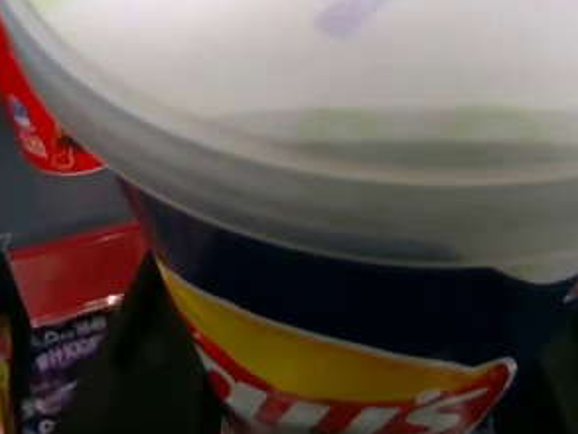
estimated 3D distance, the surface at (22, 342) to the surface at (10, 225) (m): 0.447
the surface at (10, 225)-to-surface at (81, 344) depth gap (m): 0.391
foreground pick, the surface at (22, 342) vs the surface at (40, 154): surface at (40, 154)
